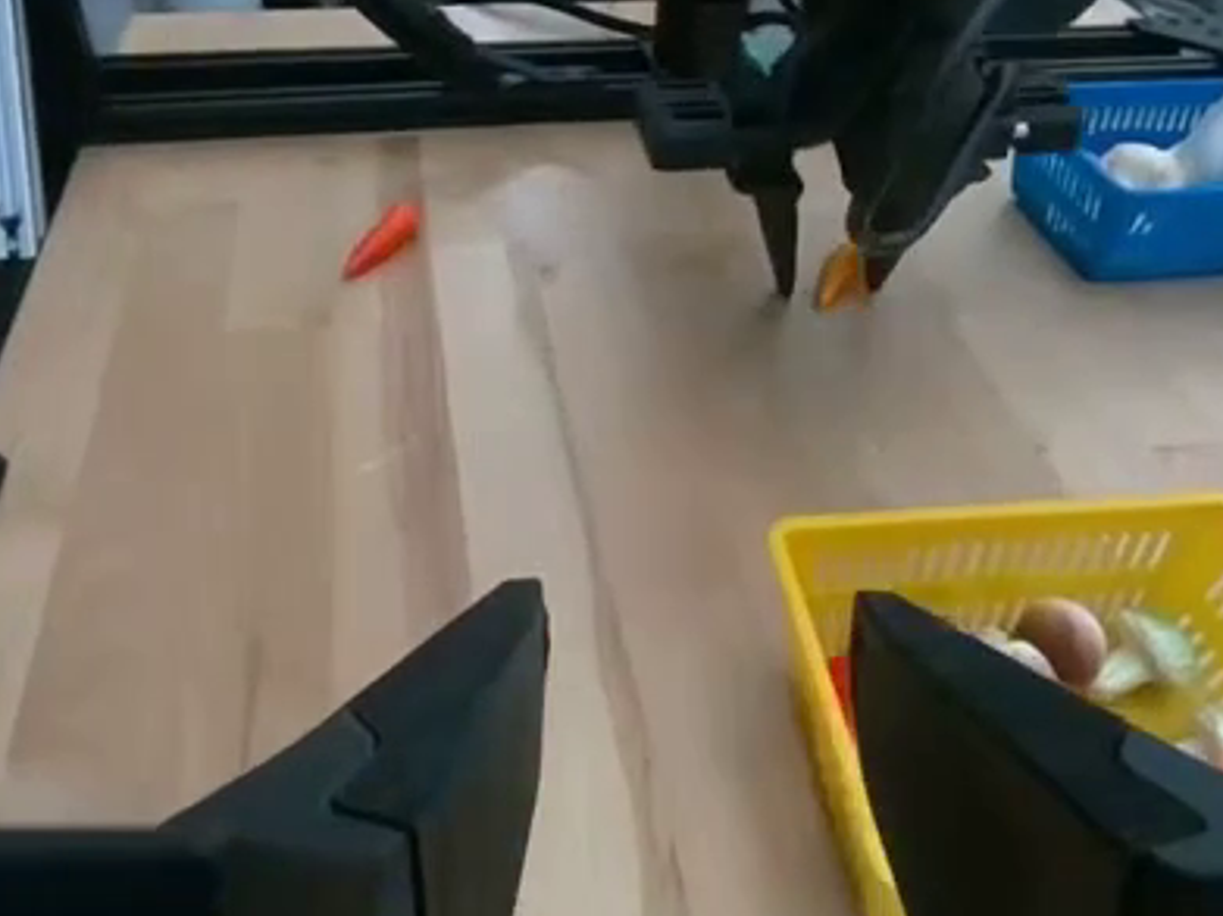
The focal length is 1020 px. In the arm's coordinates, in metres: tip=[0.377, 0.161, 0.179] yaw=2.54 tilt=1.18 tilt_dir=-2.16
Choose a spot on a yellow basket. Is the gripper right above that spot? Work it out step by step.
Yellow basket: pixel (1174, 554)
Going straight down, the gripper lands: below the picture
Error right in the picture ≈ 0.161 m
Error up in the picture ≈ 0.146 m
Picture right, in the arm's axes = (cos(yaw), sin(yaw)) = (cos(2.54), sin(2.54)) = (-0.824, 0.566)
Picture up, in the arm's axes = (-sin(yaw), cos(yaw)) = (-0.566, -0.824)
Move = error right · picture right + error up · picture up = 0.161 · (-0.824, 0.566) + 0.146 · (-0.566, -0.824) = (-0.215, -0.029) m
Goal = tip + move = (0.377, 0.161) + (-0.215, -0.029) = (0.162, 0.132) m
Distance to move = √((-0.215)² + (-0.029)²) = 0.217 m
Lined up (within 0.02 m)? 0.217 ≥ 0.02, so no
